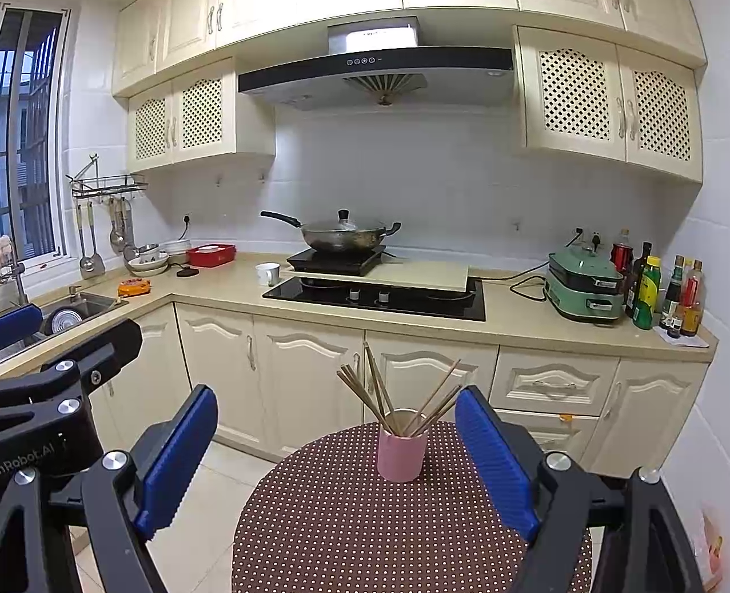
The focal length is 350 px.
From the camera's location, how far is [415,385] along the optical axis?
3.478 feet

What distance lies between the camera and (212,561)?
881 mm

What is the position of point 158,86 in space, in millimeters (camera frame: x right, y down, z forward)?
(-989, -1044, 1280)

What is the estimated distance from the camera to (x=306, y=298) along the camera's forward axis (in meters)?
1.181

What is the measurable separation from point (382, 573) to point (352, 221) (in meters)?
1.182

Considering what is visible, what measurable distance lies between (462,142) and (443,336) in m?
0.837

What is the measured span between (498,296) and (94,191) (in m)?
1.844

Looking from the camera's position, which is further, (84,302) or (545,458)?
(84,302)

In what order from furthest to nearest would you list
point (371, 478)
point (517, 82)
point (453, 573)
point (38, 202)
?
1. point (38, 202)
2. point (517, 82)
3. point (371, 478)
4. point (453, 573)

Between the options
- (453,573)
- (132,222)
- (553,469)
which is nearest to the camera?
(553,469)

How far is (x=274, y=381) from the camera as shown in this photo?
1.230 m

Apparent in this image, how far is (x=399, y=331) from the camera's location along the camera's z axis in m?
1.013

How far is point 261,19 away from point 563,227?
143.4 cm

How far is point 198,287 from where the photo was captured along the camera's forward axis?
4.329 feet

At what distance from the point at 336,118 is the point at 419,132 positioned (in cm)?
37.6

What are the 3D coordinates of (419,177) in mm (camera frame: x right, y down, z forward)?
(236, -498, 1415)

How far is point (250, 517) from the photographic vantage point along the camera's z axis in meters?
0.452

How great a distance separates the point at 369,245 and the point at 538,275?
2.421ft

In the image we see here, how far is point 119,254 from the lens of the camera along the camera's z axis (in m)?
1.500

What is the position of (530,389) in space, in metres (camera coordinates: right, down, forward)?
(0.502, 0.274, 0.951)

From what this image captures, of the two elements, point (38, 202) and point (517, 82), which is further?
point (38, 202)

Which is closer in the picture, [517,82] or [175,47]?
[517,82]

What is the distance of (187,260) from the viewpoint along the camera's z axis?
65.74 inches
